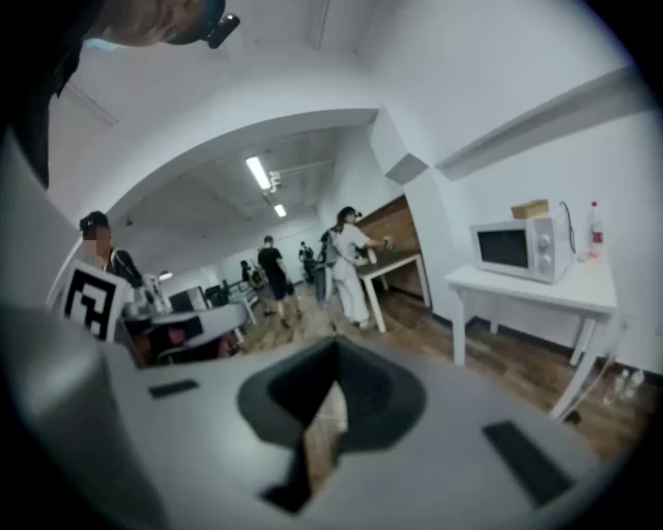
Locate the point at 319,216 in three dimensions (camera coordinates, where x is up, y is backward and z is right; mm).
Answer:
(1837, -6344, -640)

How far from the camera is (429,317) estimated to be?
1.575m

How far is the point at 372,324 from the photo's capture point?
6.159 ft

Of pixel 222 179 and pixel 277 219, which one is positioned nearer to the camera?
pixel 222 179

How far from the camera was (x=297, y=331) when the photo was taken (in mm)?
2322

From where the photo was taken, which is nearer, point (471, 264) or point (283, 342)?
point (471, 264)

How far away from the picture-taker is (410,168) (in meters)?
1.096

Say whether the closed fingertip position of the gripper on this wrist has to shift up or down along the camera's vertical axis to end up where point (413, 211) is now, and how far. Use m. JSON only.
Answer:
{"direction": "up", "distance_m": 0.520}

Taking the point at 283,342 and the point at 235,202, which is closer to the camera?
the point at 283,342

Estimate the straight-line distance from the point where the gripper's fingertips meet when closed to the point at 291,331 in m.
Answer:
2.643

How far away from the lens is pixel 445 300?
127.8 centimetres

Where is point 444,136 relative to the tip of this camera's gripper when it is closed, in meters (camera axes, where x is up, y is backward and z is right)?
(0.900, -0.641, 0.755)

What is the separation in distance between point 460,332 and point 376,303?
91.9 centimetres

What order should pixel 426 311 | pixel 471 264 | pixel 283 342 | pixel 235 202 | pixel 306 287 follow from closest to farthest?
1. pixel 471 264
2. pixel 426 311
3. pixel 283 342
4. pixel 235 202
5. pixel 306 287

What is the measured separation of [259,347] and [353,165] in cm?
324.0

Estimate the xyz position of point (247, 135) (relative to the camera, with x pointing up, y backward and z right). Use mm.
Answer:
(957, -894, -668)

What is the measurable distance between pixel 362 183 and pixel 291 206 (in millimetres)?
4724

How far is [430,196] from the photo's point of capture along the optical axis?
109.7 centimetres

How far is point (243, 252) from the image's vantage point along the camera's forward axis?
5.878 metres

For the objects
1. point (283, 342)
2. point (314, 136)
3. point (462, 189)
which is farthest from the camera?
point (314, 136)

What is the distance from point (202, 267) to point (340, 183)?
5.316 meters

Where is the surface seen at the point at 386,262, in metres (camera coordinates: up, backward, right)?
(-0.023, -1.802, 0.624)

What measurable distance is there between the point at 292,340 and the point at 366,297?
152.8 cm

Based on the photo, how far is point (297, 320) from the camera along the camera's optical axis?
9.214ft

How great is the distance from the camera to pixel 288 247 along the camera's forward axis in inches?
249.90

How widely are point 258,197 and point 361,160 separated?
12.144 feet

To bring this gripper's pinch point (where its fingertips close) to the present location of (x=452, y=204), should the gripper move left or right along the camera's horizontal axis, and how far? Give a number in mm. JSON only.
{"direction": "right", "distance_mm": 930}
